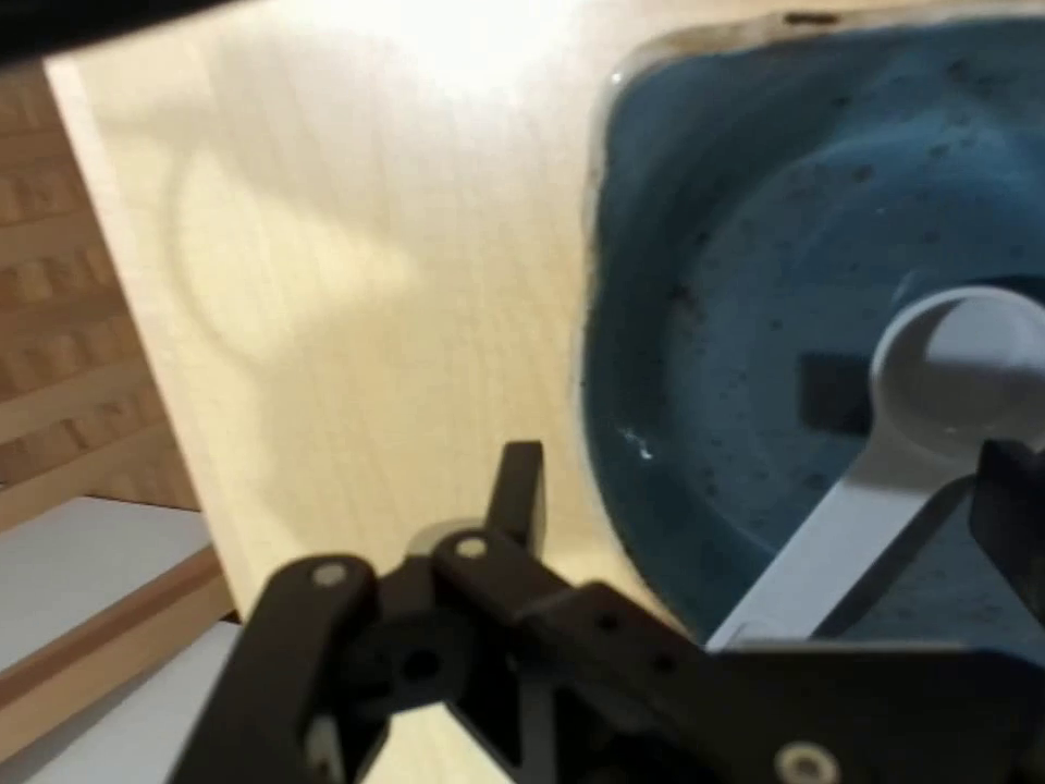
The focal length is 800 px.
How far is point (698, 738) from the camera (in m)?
0.072
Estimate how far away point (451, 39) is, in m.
0.216
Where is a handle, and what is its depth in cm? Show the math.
Position in the image: (873, 502)
Opposite edges: (802, 525), (859, 579)
Apparent size = √((859 - 802)² + (579 - 525)²) = 79 px
Actual size ≈ 2.0 cm
Distance from the camera = focal length · actual size / apparent size = 800 · 2.0 / 79 = 20.3 cm
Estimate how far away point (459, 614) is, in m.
0.110
